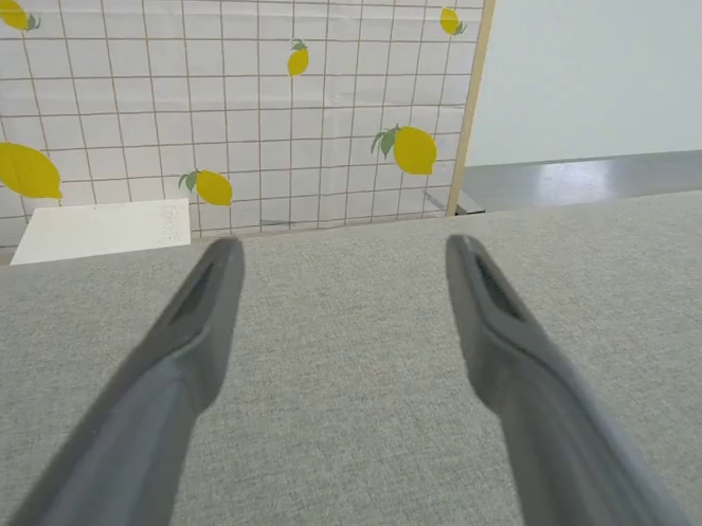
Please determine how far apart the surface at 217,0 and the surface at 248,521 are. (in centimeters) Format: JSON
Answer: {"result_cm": 65.6}
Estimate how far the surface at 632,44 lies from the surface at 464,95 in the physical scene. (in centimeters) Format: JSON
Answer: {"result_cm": 52.9}
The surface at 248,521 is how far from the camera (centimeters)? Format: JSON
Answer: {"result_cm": 16.7}
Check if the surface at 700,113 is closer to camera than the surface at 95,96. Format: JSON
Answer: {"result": false}
